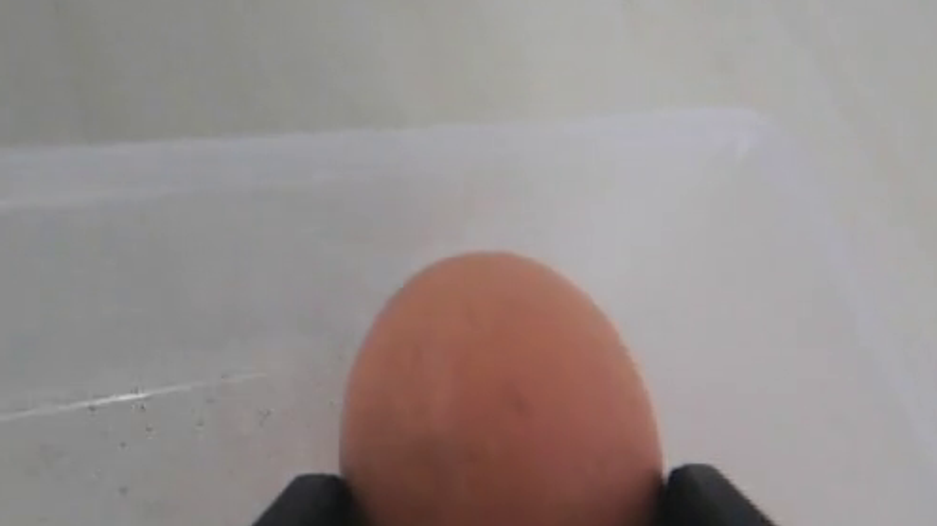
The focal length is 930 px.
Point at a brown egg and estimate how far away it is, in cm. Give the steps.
Location: (504, 458)
Edge pixels: (354, 504), (660, 453)
Size in the image = sqrt((660 - 354)^2 + (504 - 453)^2) = 310 px
True size: about 3.7 cm
Distance = focal length * true size / size in the image = 930 * 3.7 / 310 = 11.1 cm
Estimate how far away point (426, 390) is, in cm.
10.8
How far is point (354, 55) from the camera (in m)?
0.20
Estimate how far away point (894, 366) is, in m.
0.21
